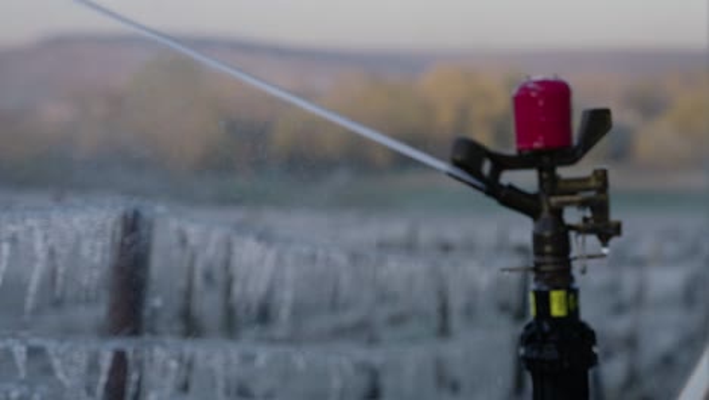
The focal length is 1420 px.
Edge to edge, the red sprinkler cap located at (543,114) spans 4.1 centimetres.
The range from the camera to the red sprinkler cap located at (543,114) is 105.0 centimetres.
